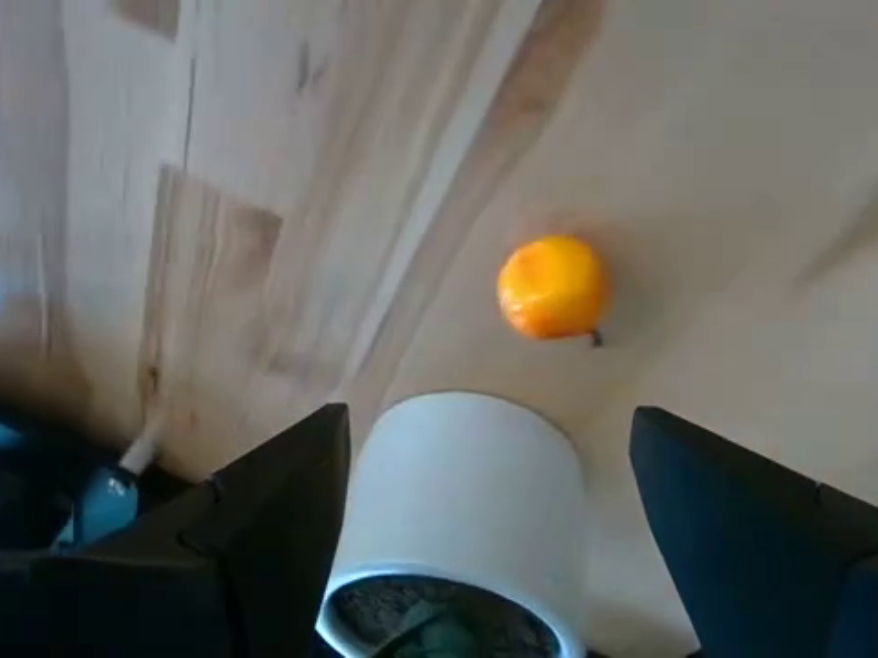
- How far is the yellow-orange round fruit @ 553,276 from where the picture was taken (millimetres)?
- around 166 mm
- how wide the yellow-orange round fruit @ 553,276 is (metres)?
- around 0.031 m
